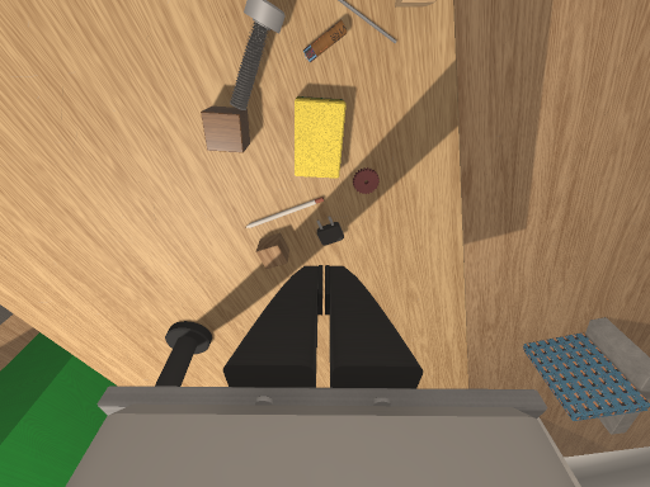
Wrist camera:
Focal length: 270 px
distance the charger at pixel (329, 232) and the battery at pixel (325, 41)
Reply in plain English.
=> Looks like 242mm.
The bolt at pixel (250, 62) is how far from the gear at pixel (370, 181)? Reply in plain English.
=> Straight line: 205mm.
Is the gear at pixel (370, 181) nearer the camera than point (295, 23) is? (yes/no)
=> No
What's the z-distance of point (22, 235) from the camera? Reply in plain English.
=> Estimated at 444mm.
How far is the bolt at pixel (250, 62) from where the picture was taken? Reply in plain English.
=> Looks like 296mm.
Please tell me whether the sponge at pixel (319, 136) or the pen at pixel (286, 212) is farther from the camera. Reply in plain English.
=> Probably the pen.
